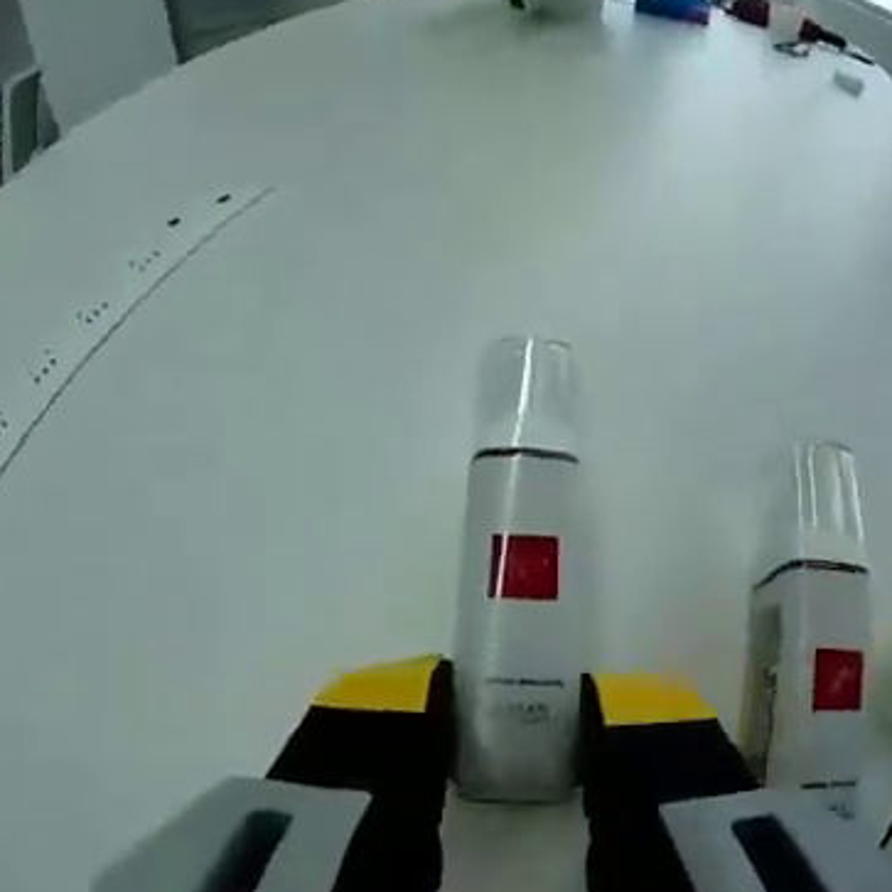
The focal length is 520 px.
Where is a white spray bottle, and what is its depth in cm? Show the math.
Position in the image: (517, 586)
Opposite edges: (463, 564), (583, 575)
Size in the image = sqrt((583 - 463)^2 + (575 - 564)^2) = 121 px
Actual size ≈ 2.7 cm
Depth = focal length * actual size / size in the image = 520 * 2.7 / 121 = 11.6 cm
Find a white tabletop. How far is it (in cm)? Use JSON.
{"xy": [330, 291], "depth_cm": 20.8}
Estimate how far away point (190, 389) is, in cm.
18.0
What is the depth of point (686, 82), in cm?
39.8
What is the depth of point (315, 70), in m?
0.418
